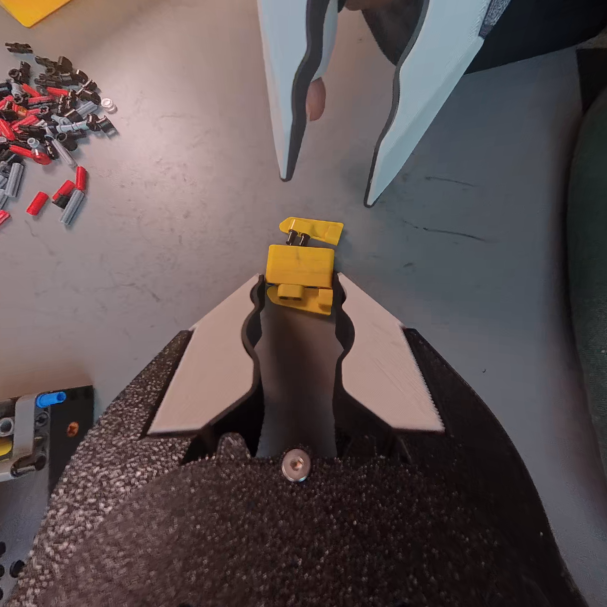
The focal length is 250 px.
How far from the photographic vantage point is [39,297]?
15.4 cm

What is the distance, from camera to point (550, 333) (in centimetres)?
14.7

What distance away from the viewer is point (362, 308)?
10.6 centimetres

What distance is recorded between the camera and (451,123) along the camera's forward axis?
0.582 ft

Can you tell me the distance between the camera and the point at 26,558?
0.105 m

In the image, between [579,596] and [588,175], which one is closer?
[579,596]

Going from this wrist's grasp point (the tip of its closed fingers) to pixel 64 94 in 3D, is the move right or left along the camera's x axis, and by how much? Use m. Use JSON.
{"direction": "left", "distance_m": 0.166}

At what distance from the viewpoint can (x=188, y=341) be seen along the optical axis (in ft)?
0.288

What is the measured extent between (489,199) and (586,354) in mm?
104

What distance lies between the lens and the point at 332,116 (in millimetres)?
179

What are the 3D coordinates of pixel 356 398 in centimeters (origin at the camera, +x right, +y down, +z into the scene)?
(1.5, 2.6, 7.0)

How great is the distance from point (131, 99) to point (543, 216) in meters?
0.292

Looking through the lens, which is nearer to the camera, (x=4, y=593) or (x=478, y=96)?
(x=4, y=593)

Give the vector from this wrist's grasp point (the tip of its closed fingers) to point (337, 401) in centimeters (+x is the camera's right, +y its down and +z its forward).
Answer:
(1.0, 4.4, -7.6)

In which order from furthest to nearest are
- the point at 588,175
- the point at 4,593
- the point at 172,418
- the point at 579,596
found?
1. the point at 588,175
2. the point at 4,593
3. the point at 172,418
4. the point at 579,596

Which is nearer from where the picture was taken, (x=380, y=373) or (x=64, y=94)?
(x=380, y=373)

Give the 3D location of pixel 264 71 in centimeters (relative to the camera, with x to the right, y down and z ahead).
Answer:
(-2.9, -17.1, 18.8)

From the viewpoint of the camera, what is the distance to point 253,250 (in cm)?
16.0

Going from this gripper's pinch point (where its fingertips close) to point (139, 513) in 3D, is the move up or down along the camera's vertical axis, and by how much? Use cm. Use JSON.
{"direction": "down", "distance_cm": 5.2}

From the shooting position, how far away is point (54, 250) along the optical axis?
160 mm

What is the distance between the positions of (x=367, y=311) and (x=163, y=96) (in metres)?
0.213

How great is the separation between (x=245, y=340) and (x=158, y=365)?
0.027 m

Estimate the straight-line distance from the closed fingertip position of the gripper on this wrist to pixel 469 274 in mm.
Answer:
101

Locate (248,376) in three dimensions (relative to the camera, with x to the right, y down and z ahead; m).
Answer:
(-0.016, 0.022, 0.076)

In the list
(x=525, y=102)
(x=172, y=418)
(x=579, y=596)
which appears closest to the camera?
(x=579, y=596)

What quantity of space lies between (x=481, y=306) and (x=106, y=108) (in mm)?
283

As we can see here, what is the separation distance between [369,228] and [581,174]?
137 millimetres
